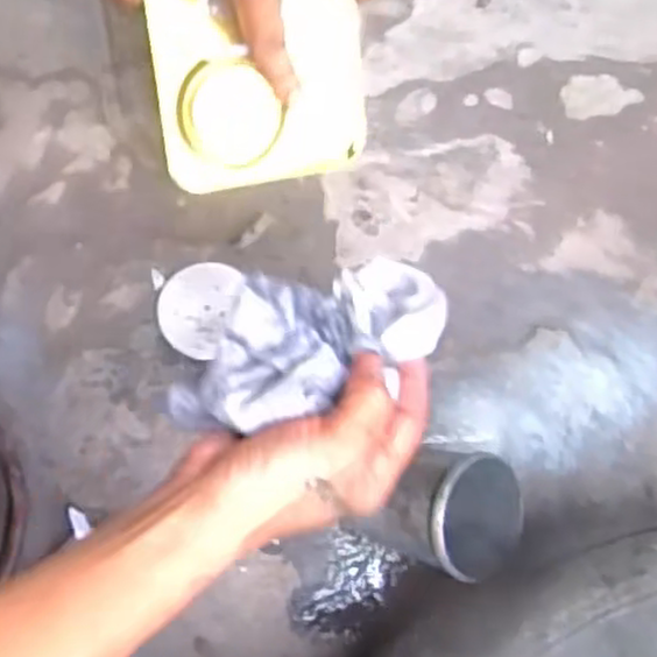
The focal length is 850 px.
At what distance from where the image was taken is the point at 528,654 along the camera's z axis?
1.539 feet

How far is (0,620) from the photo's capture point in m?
0.337

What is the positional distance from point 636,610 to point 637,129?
47.0 cm

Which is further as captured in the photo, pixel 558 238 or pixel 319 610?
pixel 558 238

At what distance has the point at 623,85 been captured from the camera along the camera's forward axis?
799 millimetres

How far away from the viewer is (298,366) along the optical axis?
42.3 cm

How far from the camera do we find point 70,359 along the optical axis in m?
0.661

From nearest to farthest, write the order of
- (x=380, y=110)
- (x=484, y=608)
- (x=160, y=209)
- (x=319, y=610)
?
(x=484, y=608)
(x=319, y=610)
(x=160, y=209)
(x=380, y=110)

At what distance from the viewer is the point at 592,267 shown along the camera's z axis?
0.746 metres

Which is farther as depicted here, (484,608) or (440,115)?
(440,115)

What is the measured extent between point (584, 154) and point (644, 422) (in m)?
0.241

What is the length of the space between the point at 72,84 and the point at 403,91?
29.3 cm

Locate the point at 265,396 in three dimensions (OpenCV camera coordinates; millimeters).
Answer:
(-31, 33, 414)

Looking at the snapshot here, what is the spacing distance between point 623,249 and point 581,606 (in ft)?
1.209

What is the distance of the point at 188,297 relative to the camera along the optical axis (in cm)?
64.8

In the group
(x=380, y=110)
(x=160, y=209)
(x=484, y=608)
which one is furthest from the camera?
(x=380, y=110)

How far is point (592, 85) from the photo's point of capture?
79.1cm

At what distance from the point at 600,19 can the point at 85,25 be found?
0.468m

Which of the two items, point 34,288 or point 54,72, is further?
point 54,72

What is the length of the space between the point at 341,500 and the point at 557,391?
0.348 m

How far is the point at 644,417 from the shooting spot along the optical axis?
2.319 ft

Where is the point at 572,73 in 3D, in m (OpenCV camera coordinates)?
(0.218, -0.229, 0.791)

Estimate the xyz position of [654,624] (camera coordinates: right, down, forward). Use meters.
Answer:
(0.172, 0.158, 0.471)
